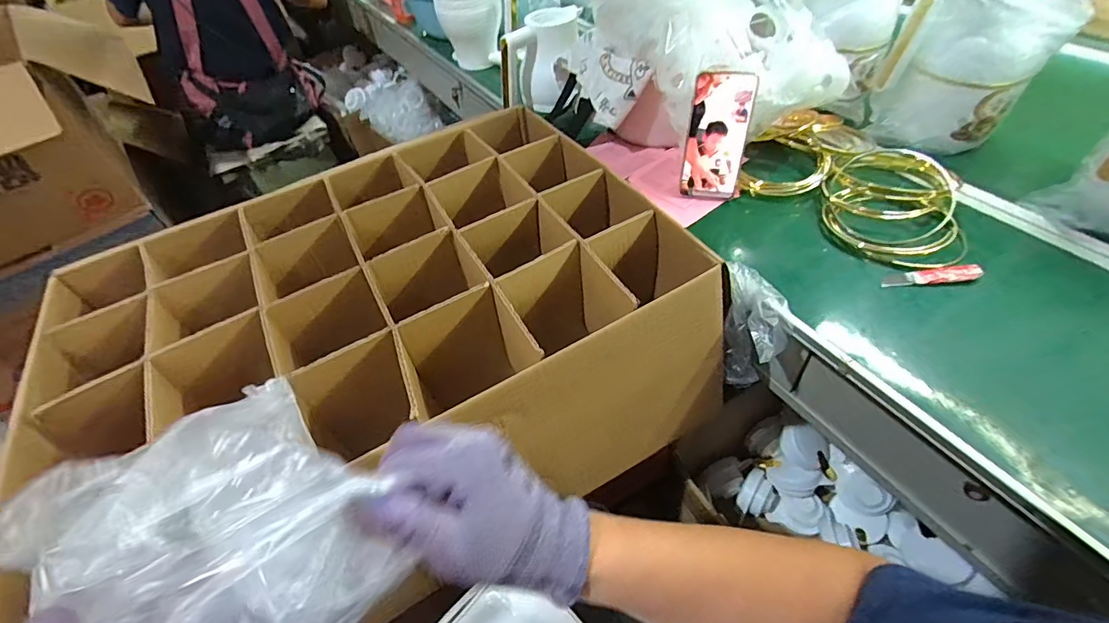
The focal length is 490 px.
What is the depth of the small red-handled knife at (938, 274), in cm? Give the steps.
Edge pixels: (881, 282), (983, 271)
Actual span across the line of sight ≈ 11.8 cm
Apparent span = √((983 - 881)² + (282 - 271)²) = 103 px
Distance from the camera = focal length × actual span / apparent span = 490 × 11.8 / 103 = 56.1 cm
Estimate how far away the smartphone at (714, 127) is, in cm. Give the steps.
Edge pixels: (729, 70), (707, 197)
Actual span across the line of sight ≈ 17.2 cm
Apparent span = √((729 - 707)² + (197 - 70)²) = 129 px
Distance from the camera = focal length × actual span / apparent span = 490 × 17.2 / 129 = 65.3 cm
